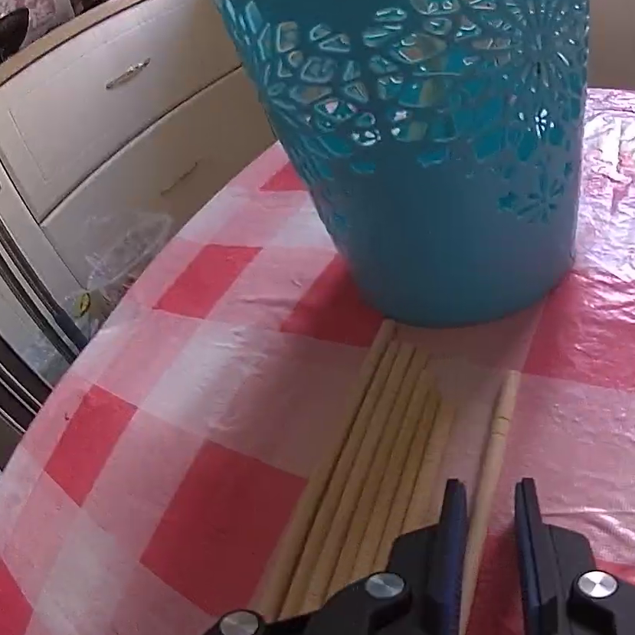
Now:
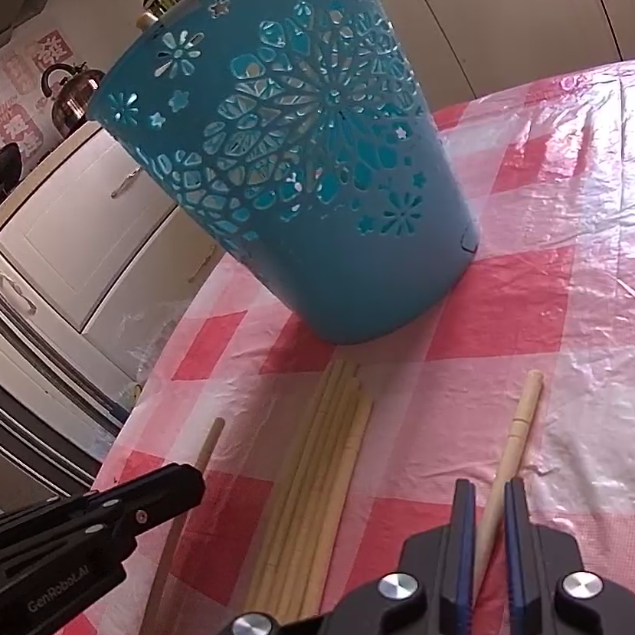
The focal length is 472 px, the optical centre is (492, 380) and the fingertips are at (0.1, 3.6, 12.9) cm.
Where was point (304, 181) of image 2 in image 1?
[468, 125]
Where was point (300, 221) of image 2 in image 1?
[439, 172]
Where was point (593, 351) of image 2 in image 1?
out of view
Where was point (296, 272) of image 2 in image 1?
[390, 226]
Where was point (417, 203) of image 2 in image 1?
[558, 193]
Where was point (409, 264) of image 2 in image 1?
[522, 256]
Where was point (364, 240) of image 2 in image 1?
[494, 217]
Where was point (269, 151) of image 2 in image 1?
[447, 72]
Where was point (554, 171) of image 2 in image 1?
out of view
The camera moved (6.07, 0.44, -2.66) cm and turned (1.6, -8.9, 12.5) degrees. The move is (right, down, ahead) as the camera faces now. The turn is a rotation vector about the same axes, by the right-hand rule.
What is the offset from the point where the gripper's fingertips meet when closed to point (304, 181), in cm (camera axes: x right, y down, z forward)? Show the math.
Match in image 1: (468, 125)
Lens distortion: too large to triangulate
Depth ≈ 14.1 cm
Right of the camera ≈ -6.4 cm
Down from the camera ≈ -6.8 cm
From the fingertips = (right, down, depth) - fingertips = (-6.4, -6.8, 14.1) - (0.1, 3.6, 12.9) = (-6.5, -10.4, 1.2) cm
Would the fingertips close on that exact spot? no
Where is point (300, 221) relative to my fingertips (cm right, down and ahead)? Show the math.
Match in image 1: (439, 172)
Lens distortion: too large to triangulate
Depth ≈ 15.2 cm
Right of the camera ≈ -6.9 cm
Down from the camera ≈ -5.7 cm
From the fingertips = (right, down, depth) - fingertips = (-6.9, -5.7, 15.2) - (0.1, 3.6, 12.9) = (-7.0, -9.3, 2.3) cm
Would the fingertips close on that exact spot? no
